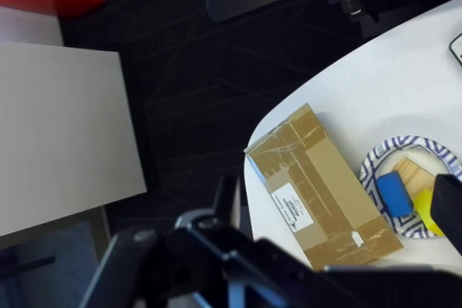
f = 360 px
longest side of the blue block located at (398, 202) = 7 centimetres
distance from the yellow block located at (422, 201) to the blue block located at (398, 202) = 3 centimetres
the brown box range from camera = 54 centimetres
